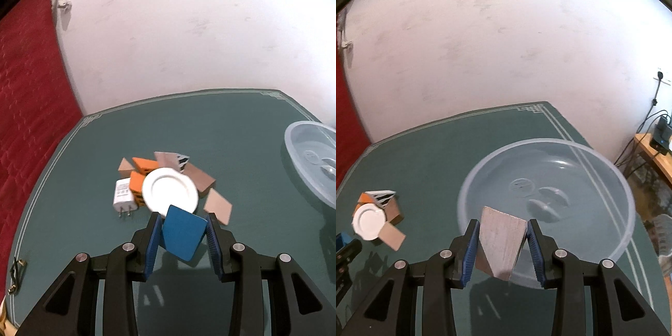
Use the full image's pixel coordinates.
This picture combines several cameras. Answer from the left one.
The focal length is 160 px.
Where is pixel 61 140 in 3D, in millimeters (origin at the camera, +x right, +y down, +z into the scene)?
(-354, -93, 437)

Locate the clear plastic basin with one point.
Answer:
(319,165)

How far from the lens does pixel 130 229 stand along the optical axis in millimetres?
187

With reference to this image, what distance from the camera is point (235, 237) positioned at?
0.153 metres

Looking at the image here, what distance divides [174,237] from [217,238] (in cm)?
3.1

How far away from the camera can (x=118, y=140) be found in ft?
1.152

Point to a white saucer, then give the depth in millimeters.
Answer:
(170, 193), 182 millimeters

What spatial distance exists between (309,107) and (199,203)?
70.6 centimetres

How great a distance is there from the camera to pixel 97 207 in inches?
8.83

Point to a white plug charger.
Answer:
[123,195]

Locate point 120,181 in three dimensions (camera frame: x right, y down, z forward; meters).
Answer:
(-0.070, 0.019, 0.223)

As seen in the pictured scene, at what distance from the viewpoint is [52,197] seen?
0.262 metres

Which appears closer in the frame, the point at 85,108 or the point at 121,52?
the point at 121,52

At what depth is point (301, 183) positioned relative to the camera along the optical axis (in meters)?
0.176

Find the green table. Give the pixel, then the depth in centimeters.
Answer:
(91, 181), 26.9 centimeters

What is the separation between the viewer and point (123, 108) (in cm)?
49.3

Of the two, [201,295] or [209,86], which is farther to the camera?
[209,86]

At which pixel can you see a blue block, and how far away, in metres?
(183, 237), 0.095 metres

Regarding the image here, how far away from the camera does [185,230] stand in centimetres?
9.6

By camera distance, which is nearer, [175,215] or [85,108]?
[175,215]

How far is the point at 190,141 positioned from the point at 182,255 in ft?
0.746

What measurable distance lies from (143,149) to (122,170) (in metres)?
0.089
